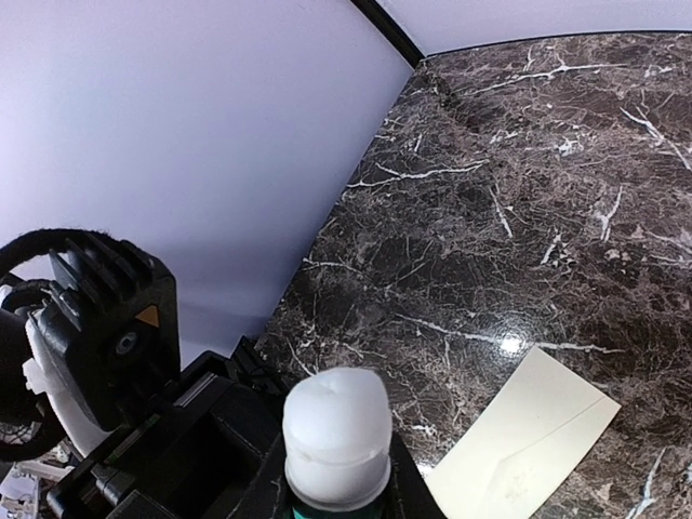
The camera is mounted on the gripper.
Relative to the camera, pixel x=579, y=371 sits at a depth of 280 millimeters.
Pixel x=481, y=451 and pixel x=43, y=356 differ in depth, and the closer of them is pixel x=43, y=356.
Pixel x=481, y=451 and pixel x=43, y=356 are 355 millimeters apart.
